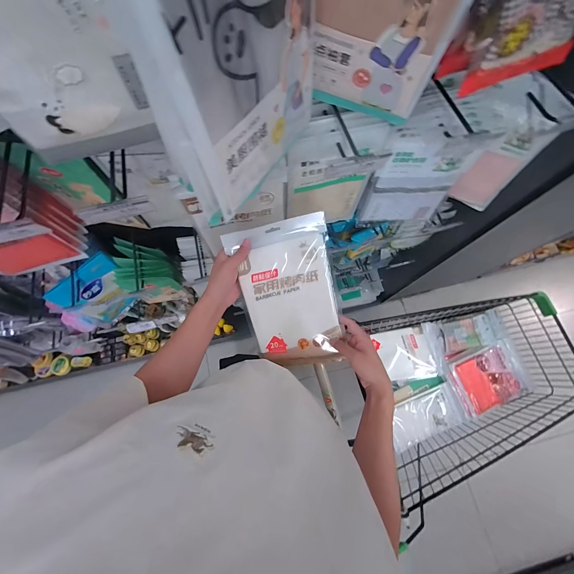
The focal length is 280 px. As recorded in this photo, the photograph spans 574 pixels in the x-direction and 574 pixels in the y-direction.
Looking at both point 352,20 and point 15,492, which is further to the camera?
point 352,20

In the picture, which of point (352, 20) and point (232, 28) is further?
point (352, 20)

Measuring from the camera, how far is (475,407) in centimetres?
102.7

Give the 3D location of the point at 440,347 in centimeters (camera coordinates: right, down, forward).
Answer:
(61.4, 24.1, 110.6)

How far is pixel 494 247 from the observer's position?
54.29 inches

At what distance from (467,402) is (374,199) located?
0.876m

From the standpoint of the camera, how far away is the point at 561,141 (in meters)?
0.540

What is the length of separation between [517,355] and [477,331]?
17.4cm

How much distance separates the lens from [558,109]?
503mm

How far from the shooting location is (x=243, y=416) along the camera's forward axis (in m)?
0.311

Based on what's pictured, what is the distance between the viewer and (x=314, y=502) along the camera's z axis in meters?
0.261

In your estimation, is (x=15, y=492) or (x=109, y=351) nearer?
(x=15, y=492)

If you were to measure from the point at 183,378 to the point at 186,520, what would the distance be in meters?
0.321

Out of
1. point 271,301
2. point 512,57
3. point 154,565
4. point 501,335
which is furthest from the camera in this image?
point 501,335

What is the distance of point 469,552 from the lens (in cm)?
132.3

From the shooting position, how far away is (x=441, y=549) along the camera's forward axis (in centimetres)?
135.5

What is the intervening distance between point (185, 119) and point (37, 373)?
6.056ft

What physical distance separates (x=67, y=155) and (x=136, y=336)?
1.330 metres

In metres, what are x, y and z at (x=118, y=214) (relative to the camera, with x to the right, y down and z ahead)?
(-0.250, -0.108, 0.412)

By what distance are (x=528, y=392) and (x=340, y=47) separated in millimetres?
1314

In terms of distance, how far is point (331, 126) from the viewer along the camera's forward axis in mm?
486

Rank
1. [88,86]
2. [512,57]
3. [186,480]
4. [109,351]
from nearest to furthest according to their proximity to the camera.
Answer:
[186,480] → [88,86] → [512,57] → [109,351]

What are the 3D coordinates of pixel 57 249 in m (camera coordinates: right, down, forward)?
(-0.608, -0.098, 0.735)
